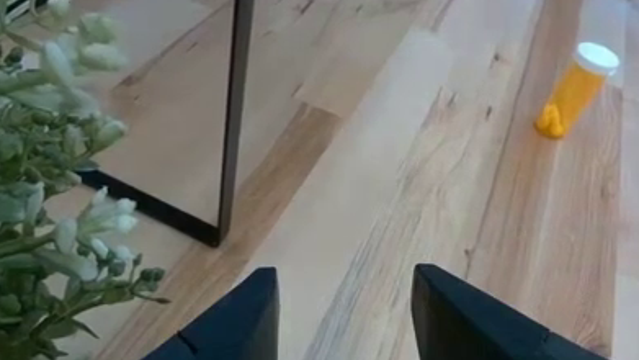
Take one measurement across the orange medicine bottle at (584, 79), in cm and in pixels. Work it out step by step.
True size ≈ 6.6 cm
Opposite edges: (553, 138), (603, 46)
Size in the image = √((603 − 553)² + (138 − 46)²) = 105 px
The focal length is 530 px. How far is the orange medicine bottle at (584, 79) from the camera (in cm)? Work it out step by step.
Distance from the camera = focal length × true size / size in the image = 530 × 6.6 / 105 = 33.3 cm
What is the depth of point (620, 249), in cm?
30.3
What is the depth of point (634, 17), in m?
0.525
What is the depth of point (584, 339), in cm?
25.8
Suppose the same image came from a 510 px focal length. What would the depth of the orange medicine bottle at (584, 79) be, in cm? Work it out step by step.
Distance from the camera = focal length × true size / size in the image = 510 × 6.6 / 105 = 32.1 cm
